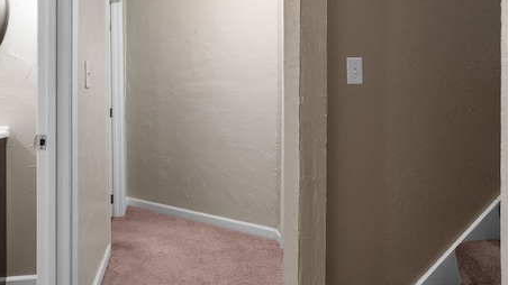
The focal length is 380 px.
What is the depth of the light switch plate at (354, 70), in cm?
154.7
